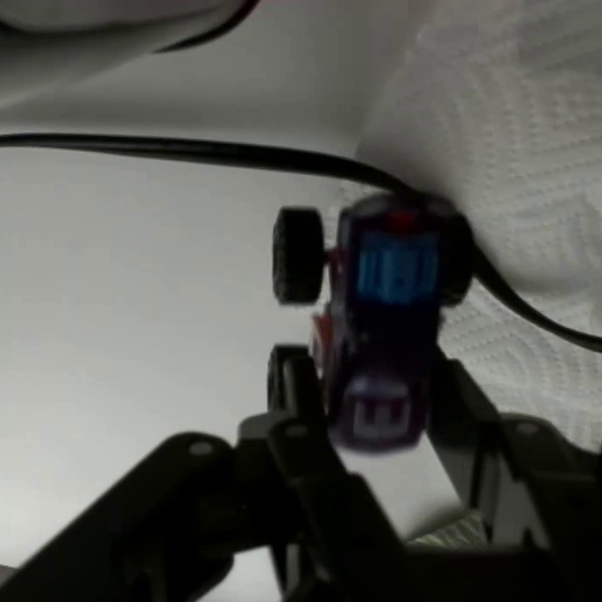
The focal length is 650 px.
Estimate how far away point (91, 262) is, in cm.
26.4
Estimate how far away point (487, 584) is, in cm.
8.8
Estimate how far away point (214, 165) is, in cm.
23.3
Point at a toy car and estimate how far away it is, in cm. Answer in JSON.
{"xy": [399, 257], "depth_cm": 15.0}
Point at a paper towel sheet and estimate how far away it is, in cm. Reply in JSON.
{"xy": [548, 118], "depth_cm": 20.7}
